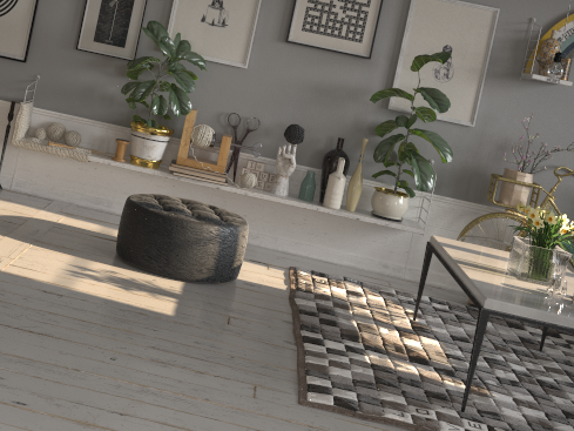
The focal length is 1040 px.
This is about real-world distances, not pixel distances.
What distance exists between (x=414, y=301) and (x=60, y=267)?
2.26 m

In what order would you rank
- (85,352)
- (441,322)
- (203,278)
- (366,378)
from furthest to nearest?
(441,322) > (203,278) > (366,378) > (85,352)

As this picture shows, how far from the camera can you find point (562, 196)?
7.20m

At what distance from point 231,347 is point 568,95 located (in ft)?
11.3

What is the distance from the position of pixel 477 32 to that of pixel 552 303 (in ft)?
9.07

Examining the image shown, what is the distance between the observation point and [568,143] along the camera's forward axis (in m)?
7.15

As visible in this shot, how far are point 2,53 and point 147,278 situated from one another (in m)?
2.32

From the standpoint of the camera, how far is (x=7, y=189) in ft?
23.2

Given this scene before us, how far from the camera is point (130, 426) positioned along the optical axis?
142 inches

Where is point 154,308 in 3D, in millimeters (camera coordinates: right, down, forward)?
(-639, 444, 5074)

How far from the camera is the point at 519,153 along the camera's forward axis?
6932 millimetres

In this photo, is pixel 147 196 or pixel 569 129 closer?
pixel 147 196

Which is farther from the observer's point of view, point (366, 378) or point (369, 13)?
point (369, 13)

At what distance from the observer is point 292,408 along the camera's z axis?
13.7ft

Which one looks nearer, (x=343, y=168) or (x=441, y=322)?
(x=441, y=322)

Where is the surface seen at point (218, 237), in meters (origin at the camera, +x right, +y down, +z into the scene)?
(-0.37, 0.12, 5.71)

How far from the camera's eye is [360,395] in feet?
14.6

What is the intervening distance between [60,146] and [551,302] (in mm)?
3424

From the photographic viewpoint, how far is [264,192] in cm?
696

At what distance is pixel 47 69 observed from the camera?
7000 millimetres

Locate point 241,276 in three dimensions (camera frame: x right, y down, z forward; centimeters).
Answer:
(-27, 35, 617)

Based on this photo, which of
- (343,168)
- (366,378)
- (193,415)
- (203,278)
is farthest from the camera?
(343,168)

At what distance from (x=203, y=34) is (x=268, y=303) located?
2149 mm
